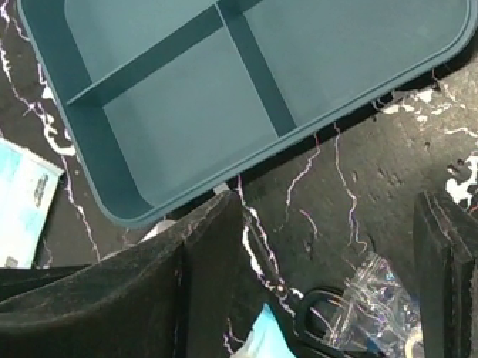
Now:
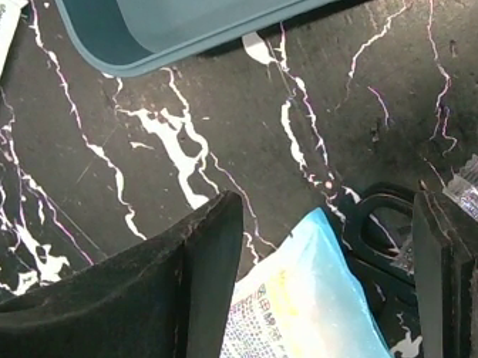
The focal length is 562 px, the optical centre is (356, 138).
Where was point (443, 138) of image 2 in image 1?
[357, 243]
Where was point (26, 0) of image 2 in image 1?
[63, 170]
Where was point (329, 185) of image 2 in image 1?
[280, 288]
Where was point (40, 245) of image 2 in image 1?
out of view
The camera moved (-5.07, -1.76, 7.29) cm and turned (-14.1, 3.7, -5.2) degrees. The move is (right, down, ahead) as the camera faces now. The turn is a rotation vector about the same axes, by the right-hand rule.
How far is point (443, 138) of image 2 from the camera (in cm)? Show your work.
Match in image 1: (357, 243)
Lens distortion: small
Without the rotation = (357, 243) rotated by (14.1, -3.7, 5.2) degrees = (318, 102)
Shift in x = 318 - 443 = -125 px
Pixels from centre = 318 - 356 = -38 px
Depth = (focal length * move right - pixels from centre * move ahead) / shift = (562 * (-5.07) - (-38) * 7.29) / (-125) = (-2849.34 - (-277.02)) / (-125) = -2572.32 / (-125) = 20.6 cm
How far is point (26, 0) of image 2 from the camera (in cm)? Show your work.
Match in image 1: (63, 170)
Lens distortion: small
Without the rotation = (63, 170) rotated by (14.1, -3.7, 5.2) degrees = (12, -1)
Shift in x = 12 - 26 = -14 px
Pixels from centre = 12 - 356 = -344 px
Depth = (focal length * move right - pixels from centre * move ahead) / shift = (562 * (-5.07) - (-344) * 7.29) / (-14) = (-2849.34 - (-2507.76)) / (-14) = -341.58 / (-14) = 24.4 cm
